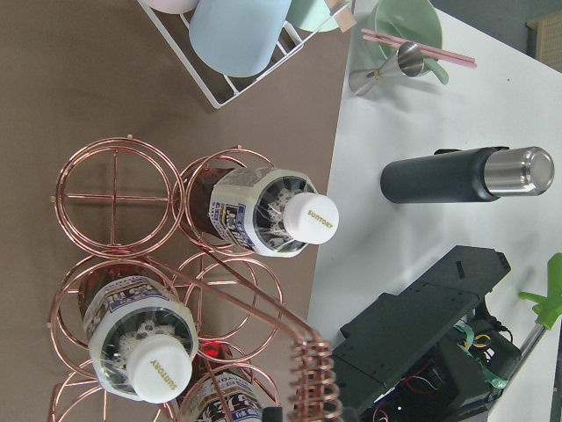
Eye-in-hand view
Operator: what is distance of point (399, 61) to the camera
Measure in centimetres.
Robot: Around 55 centimetres.
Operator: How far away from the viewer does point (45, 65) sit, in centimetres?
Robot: Around 38 centimetres.
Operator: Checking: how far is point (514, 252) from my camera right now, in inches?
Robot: It's about 32 inches away.
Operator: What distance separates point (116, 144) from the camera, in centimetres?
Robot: 40 centimetres.
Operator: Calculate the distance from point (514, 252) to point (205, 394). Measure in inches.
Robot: Best guess: 28 inches.
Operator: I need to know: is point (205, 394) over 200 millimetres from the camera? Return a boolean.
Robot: true
